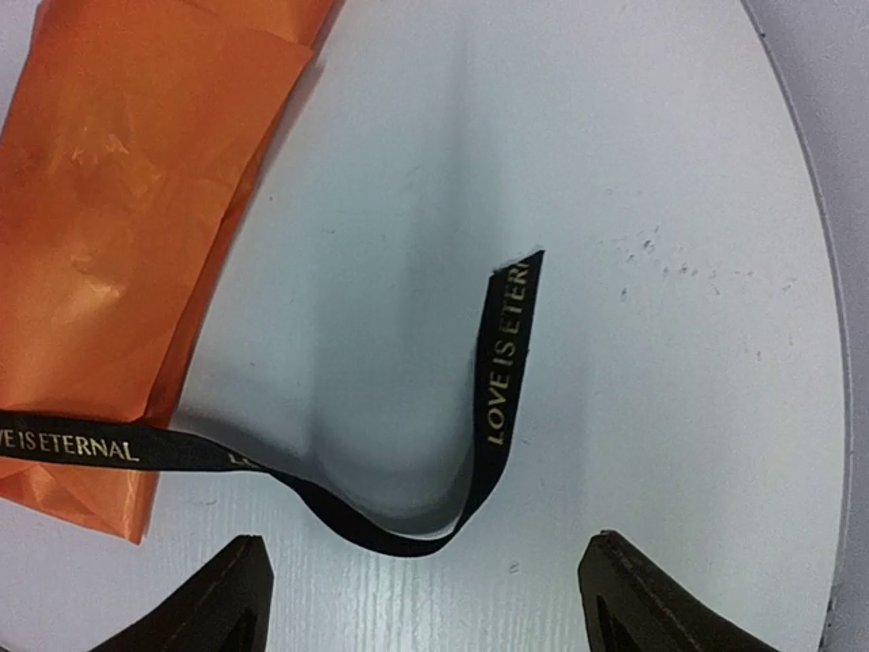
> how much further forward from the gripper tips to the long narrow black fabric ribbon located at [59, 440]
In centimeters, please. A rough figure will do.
7 cm
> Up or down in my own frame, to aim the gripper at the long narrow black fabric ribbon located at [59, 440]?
down
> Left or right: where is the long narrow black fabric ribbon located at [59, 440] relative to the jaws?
left
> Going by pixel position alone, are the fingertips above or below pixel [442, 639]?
above
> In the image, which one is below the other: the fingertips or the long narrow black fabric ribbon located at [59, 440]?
the fingertips
